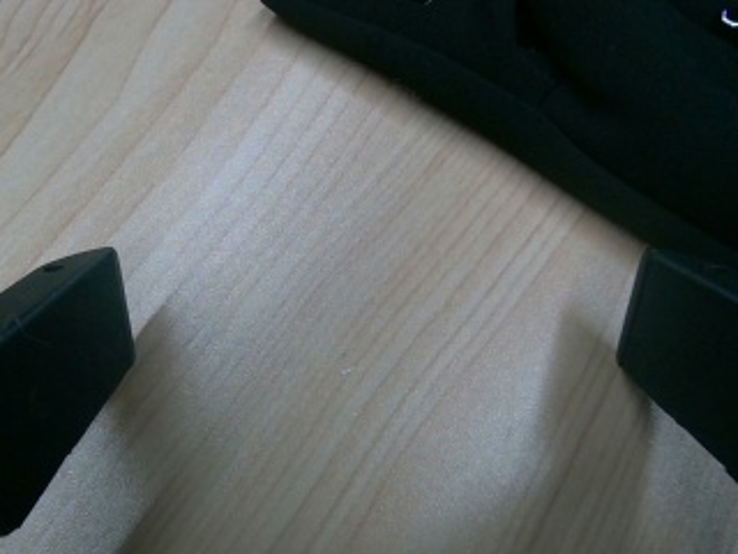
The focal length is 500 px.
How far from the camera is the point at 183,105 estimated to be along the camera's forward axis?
116 millimetres

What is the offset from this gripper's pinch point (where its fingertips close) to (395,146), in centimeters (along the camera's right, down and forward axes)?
(0.2, -3.2, 0.2)

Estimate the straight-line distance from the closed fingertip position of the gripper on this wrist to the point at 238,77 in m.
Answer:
0.06

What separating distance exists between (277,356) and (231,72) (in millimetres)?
72

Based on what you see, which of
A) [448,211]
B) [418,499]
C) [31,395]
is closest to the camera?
[31,395]

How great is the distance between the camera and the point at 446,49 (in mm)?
113

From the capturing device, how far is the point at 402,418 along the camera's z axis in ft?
0.30

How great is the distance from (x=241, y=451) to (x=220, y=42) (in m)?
0.10

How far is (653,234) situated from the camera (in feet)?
0.35

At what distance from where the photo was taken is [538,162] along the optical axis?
0.11 m

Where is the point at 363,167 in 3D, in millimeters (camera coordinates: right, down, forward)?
(-2, -24, 112)

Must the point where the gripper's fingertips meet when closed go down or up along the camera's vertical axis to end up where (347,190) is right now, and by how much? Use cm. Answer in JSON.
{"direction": "up", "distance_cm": 2.1}

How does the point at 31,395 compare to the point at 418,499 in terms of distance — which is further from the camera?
the point at 418,499

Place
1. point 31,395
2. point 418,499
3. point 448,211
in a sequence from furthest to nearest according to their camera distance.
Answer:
point 448,211 > point 418,499 > point 31,395

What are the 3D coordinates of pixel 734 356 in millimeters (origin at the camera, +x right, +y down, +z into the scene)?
(48, 11, 68)

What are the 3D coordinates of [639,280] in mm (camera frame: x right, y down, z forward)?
(43, 1, 83)

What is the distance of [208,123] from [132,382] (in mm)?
60

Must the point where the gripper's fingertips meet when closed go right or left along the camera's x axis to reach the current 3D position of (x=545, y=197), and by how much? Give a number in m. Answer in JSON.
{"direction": "right", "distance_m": 0.035}

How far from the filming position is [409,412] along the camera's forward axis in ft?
0.30

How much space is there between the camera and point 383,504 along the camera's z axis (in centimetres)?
8.7

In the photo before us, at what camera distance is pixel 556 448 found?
0.09 m

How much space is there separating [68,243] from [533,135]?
10.4cm

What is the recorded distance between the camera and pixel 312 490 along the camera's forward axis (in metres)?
0.09

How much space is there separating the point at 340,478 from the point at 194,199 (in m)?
0.06

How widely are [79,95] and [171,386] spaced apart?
0.08 m

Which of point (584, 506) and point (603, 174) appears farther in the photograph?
point (603, 174)

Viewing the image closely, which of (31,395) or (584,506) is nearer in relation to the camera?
(31,395)
